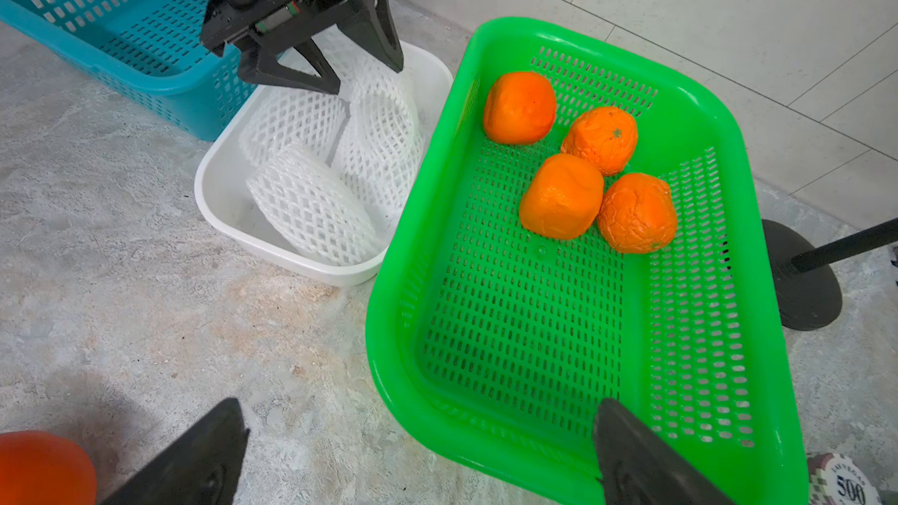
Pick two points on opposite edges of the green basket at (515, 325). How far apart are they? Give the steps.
Actual size ≈ 26.8 cm
Edges: (407, 204), (785, 352)
Apparent size = √((785 - 407)² + (352 - 204)²) = 406 px
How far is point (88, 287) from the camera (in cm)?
28.4
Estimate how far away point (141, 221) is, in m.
0.314
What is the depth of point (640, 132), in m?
0.398
